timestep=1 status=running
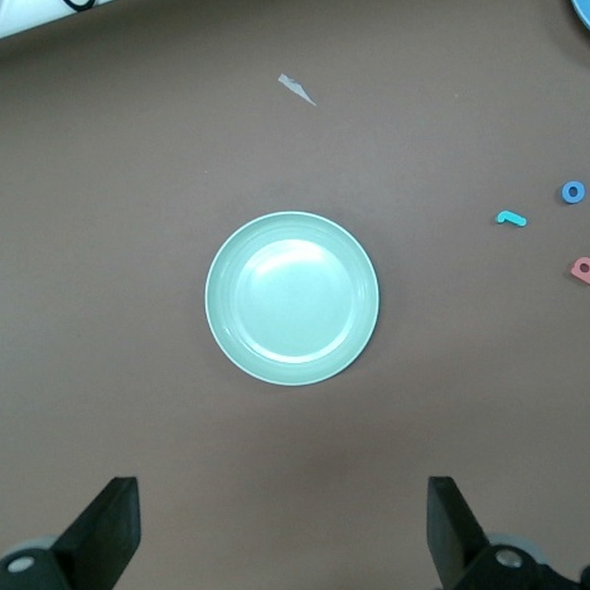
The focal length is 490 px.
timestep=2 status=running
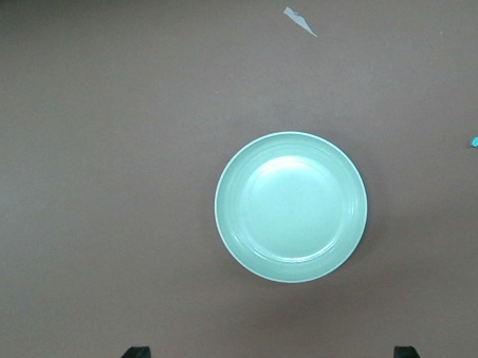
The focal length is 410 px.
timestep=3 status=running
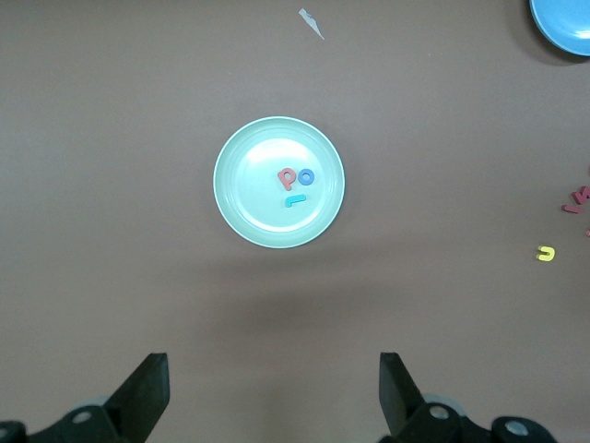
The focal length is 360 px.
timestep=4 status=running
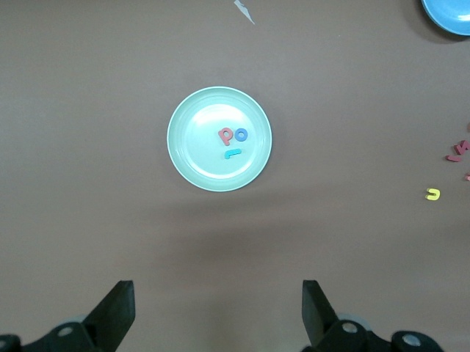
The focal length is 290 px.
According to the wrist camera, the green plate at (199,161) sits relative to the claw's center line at six centimetres up.
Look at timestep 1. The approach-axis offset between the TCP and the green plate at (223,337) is forty centimetres.
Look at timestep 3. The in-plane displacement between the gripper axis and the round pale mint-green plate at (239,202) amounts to eight centimetres to the left and six centimetres up.
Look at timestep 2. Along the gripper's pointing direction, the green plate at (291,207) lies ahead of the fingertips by thirty-nine centimetres.
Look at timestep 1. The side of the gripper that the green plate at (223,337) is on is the left.
